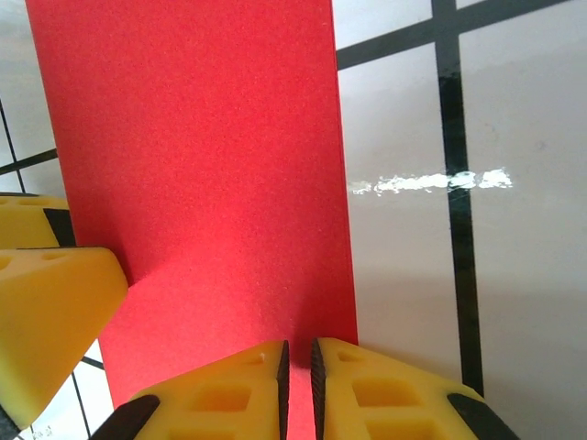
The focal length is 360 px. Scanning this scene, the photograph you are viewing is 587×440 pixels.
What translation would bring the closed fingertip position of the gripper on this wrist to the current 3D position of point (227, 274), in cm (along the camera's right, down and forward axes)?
(-2.0, -2.1, 0.3)

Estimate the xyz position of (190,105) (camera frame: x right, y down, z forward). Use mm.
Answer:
(-25, -29, 88)

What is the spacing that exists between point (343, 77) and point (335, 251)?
38mm

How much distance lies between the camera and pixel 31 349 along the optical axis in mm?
78

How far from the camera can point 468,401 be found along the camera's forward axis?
2.37 inches

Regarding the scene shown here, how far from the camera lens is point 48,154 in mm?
156

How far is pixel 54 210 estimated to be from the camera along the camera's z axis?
0.129 m

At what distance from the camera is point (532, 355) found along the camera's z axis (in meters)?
0.066

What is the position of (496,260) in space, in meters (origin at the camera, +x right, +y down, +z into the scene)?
(0.037, 0.007, 0.066)

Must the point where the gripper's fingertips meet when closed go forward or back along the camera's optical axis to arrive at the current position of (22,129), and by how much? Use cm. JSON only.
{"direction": "forward", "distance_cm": 7.1}

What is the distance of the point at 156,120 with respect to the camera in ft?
0.305

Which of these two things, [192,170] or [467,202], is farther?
[192,170]

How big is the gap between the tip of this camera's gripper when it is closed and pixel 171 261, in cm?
4.4

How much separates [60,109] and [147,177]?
0.036 m

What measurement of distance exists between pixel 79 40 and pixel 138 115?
0.028 metres

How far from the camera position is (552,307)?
63mm

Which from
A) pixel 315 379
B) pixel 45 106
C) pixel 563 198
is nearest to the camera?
pixel 563 198

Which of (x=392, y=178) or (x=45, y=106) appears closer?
(x=392, y=178)

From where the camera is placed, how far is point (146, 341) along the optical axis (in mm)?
116

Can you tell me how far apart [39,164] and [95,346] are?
0.289 feet

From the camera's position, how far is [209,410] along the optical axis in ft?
0.222

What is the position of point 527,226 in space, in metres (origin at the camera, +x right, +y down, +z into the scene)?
(0.041, 0.001, 0.062)

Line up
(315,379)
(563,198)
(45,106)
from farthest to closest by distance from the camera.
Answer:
(45,106) → (315,379) → (563,198)

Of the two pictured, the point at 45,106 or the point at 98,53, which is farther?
the point at 45,106

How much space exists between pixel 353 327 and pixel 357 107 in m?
0.050

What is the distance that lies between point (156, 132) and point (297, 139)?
0.130 feet

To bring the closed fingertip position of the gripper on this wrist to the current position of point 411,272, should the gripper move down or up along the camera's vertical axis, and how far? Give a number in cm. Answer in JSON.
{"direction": "up", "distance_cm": 2.4}
